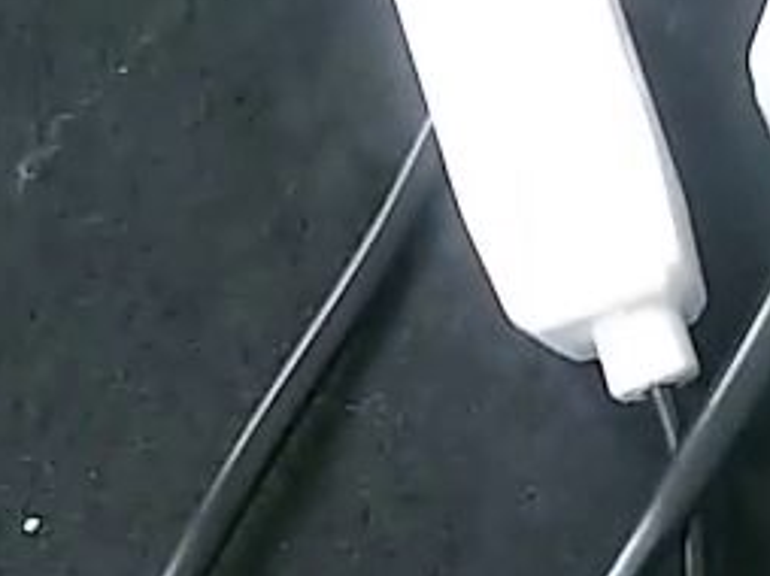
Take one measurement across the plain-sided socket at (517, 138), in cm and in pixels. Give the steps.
Actual span ≈ 2.2 cm
Endpoints: (445, 162), (649, 95)
Span in pixels = √((649 - 445)² + (162 - 95)²) = 215 px
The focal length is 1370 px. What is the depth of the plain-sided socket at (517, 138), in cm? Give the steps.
Depth = focal length · actual span / span in pixels = 1370 · 2.2 / 215 = 14.0 cm
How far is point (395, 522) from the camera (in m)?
0.166
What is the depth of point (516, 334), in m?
0.167
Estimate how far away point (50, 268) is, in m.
0.190
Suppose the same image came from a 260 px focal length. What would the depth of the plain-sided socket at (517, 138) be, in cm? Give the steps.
Depth = focal length · actual span / span in pixels = 260 · 2.2 / 215 = 2.7 cm
